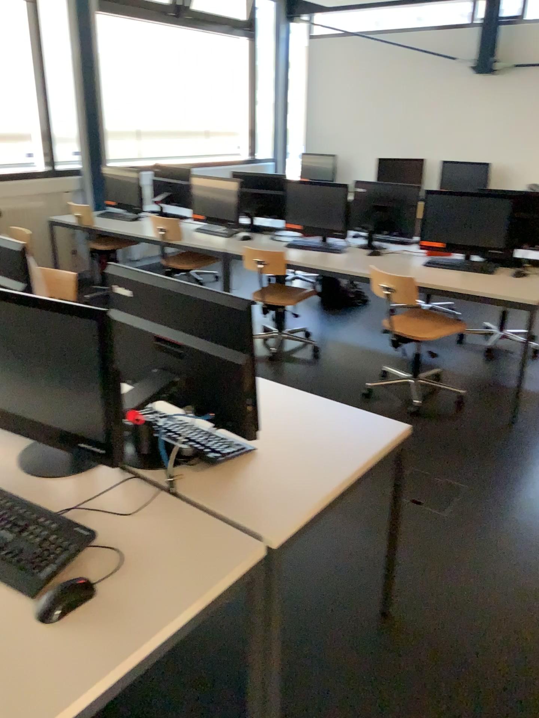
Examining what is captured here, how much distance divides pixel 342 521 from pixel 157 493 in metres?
1.28

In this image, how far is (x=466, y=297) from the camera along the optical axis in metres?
3.53

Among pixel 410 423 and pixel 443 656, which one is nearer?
pixel 443 656

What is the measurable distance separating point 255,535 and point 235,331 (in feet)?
1.60

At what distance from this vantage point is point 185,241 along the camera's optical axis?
4609mm

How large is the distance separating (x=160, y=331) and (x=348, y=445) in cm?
63

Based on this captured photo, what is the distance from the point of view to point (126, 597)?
3.77ft

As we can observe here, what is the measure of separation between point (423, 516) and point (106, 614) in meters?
1.80

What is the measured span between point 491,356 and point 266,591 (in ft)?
10.3

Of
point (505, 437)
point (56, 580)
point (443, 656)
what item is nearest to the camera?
point (56, 580)

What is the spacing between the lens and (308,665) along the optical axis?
186 centimetres

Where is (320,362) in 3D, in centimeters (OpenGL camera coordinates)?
(37, -8, -423)

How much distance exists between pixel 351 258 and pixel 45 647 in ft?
11.1

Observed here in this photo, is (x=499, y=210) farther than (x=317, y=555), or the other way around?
(x=499, y=210)

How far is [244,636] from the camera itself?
76.9 inches

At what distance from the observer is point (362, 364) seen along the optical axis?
4191 millimetres

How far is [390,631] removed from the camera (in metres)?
2.00

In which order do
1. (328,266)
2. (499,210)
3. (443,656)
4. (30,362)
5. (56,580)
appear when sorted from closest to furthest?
(56,580), (30,362), (443,656), (499,210), (328,266)

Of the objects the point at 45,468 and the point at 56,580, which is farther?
the point at 45,468

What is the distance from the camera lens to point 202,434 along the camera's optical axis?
162cm

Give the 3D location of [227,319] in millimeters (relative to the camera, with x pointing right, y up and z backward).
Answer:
(-102, 78, -1485)

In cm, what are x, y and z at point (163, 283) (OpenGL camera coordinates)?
(-29, 18, -162)

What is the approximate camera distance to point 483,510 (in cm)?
264
